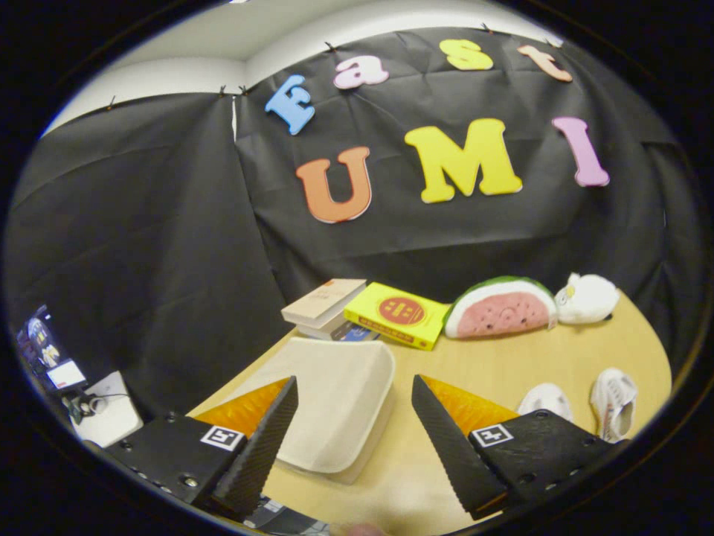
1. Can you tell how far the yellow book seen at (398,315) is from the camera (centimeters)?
59.6 cm
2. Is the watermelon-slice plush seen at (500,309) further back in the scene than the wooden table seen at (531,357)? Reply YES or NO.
YES
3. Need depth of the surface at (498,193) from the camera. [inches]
25.4 in
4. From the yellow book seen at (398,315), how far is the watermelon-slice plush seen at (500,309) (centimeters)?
26.0 cm
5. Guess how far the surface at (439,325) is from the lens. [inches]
21.7 in
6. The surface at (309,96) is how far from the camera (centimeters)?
76.5 cm
